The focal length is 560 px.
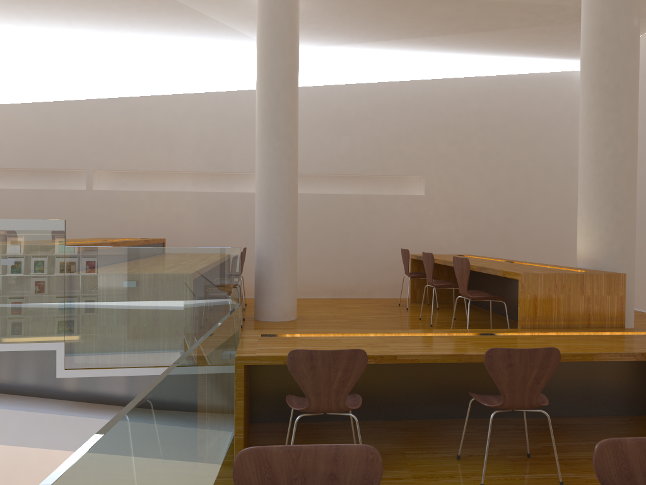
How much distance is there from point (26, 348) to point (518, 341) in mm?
3028

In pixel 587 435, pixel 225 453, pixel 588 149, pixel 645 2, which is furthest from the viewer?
pixel 645 2

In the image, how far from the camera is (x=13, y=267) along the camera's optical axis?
3448 mm

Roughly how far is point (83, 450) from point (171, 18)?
6.10 meters

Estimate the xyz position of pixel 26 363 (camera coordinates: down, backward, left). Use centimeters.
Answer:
(80, -369, 196)

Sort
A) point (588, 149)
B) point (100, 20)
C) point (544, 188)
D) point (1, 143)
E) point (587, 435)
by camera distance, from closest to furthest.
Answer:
point (587, 435)
point (588, 149)
point (100, 20)
point (1, 143)
point (544, 188)

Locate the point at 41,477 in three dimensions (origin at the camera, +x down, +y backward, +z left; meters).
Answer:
(3.00, -7.15, 3.60)

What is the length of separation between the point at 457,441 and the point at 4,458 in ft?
20.7

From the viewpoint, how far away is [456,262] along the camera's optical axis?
14.8 ft

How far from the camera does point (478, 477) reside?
2.88m

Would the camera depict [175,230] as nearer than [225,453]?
No

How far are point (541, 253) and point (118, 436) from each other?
7162 millimetres

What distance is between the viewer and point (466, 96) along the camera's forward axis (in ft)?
24.7

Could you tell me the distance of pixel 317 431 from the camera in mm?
3518

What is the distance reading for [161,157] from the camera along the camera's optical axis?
283 inches

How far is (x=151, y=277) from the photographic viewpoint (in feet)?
11.7

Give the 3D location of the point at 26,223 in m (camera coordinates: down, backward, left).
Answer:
(-0.12, -3.46, 1.83)

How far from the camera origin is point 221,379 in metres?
2.95

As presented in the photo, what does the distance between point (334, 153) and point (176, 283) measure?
13.7 ft

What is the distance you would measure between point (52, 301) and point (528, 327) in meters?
3.14

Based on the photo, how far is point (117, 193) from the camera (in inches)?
282

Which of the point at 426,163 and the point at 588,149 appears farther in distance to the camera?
the point at 426,163
